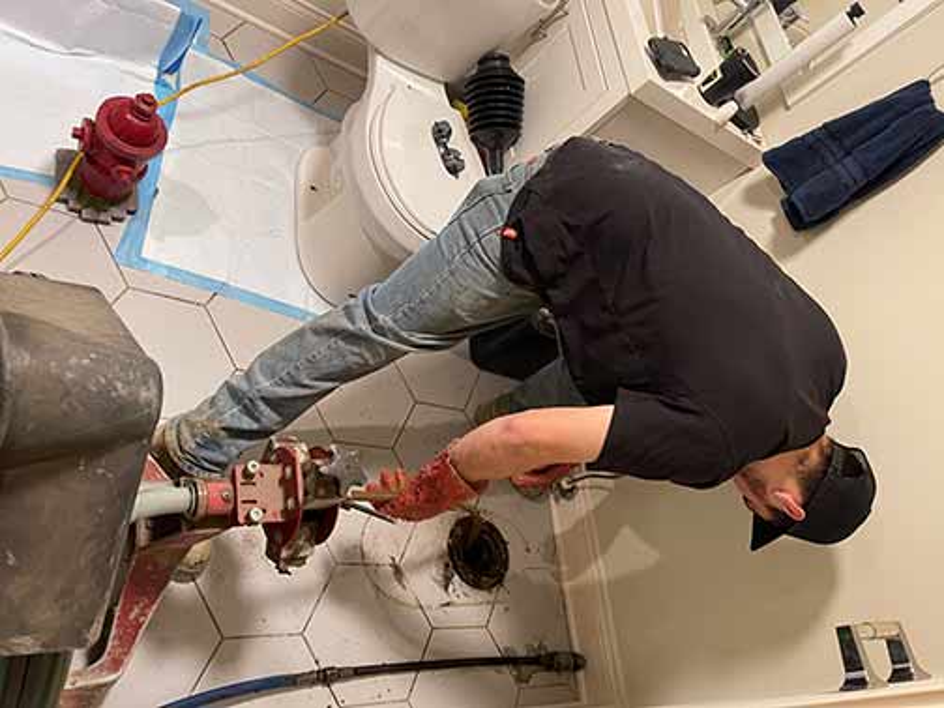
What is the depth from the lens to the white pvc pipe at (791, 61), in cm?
131.7
